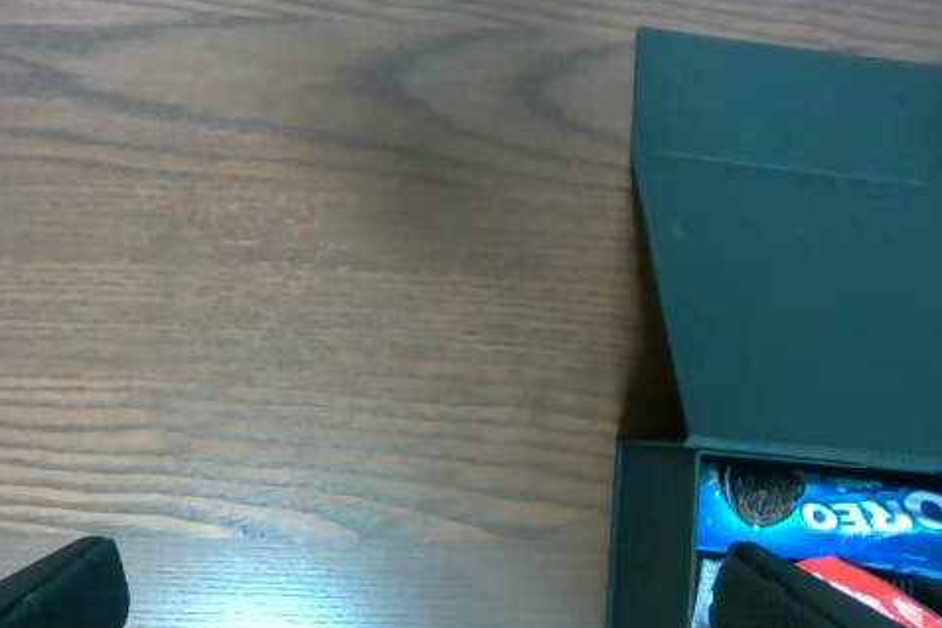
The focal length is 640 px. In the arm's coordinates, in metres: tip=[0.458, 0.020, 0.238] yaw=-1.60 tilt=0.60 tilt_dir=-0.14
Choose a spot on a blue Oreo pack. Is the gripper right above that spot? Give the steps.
Blue Oreo pack: pixel (897, 530)
Going straight down, the gripper lands at: (377, 477)
Offset right in the picture ≈ 0.248 m
Offset up in the picture ≈ -0.023 m
Picture right, in the arm's axes = (cos(yaw), sin(yaw)) = (cos(-1.60), sin(-1.60)) = (-0.029, -1.000)
Picture up, in the arm's axes = (-sin(yaw), cos(yaw)) = (1.000, -0.029)
Move = offset right · picture right + offset up · picture up = 0.248 · (-0.029, -1.000) + (-0.023) · (1.000, -0.029) = (-0.030, -0.247) m
Goal = tip + move = (0.458, 0.020) + (-0.030, -0.247) = (0.428, -0.227) m
Distance to move = √((-0.030)² + (-0.247)²) = 0.249 m
Lined up (within 0.02 m)? 0.249 ≥ 0.02, so no
